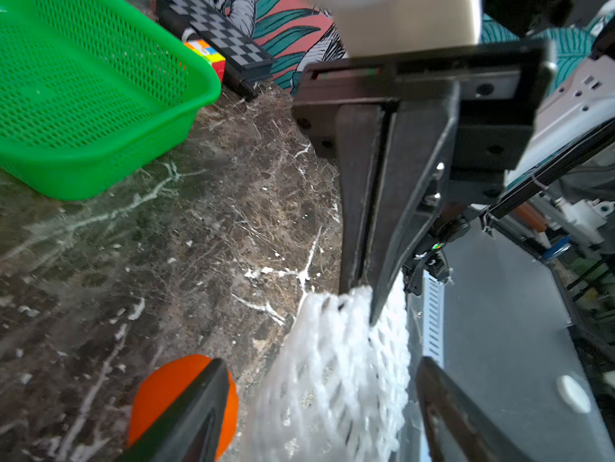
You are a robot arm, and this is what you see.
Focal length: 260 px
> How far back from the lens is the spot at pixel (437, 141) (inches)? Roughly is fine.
Approximately 3 in.
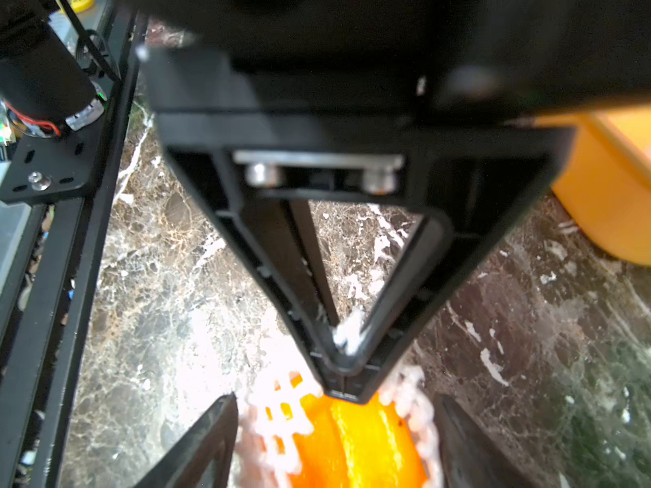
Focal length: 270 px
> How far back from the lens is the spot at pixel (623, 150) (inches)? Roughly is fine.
Approximately 6 in.
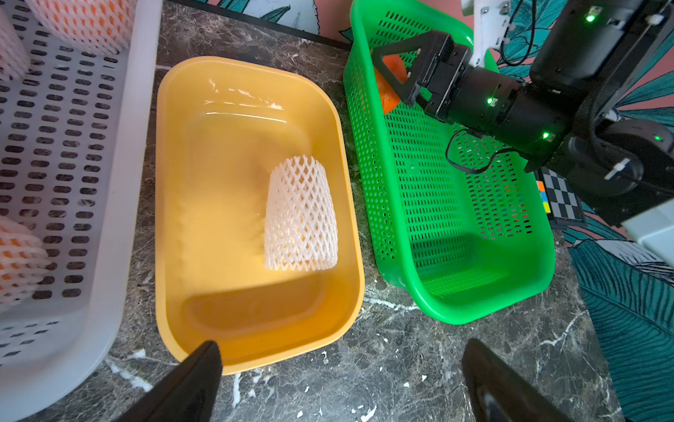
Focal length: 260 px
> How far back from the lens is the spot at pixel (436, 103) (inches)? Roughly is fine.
Approximately 10 in.
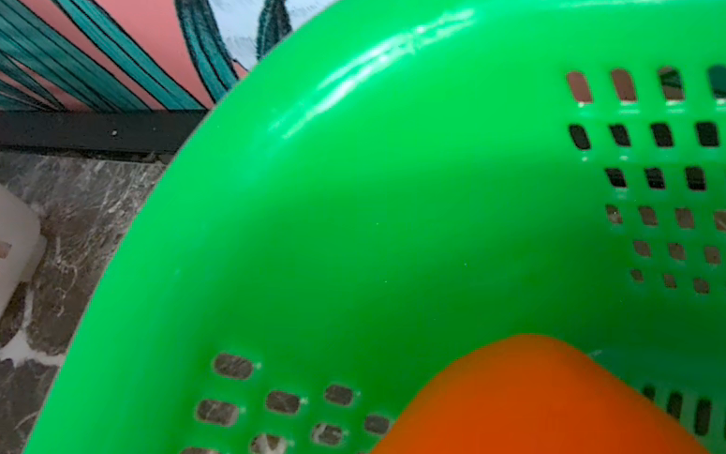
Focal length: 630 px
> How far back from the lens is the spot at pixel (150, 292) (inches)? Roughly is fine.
Approximately 5 in.
